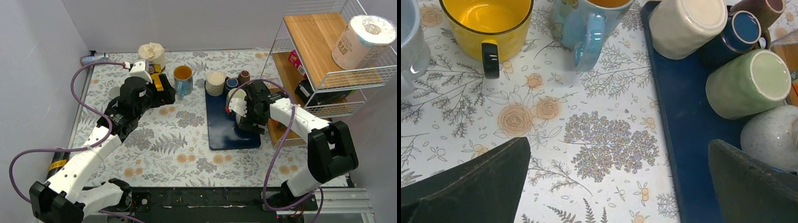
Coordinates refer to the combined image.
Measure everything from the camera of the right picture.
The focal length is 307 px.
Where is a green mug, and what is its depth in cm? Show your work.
Position in the image: (748, 82)
Endpoints: (708, 99), (787, 70)
Apparent span = √((787 − 708)² + (99 − 70)²) = 84 px
Physical span ≈ 11.5 cm
Depth = focal length × physical span / apparent span = 307 × 11.5 / 84 = 42.0 cm
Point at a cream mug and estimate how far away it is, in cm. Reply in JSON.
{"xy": [689, 19], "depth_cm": 38.3}
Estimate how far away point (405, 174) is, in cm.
31.4
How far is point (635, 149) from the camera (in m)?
0.411
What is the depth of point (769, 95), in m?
0.398
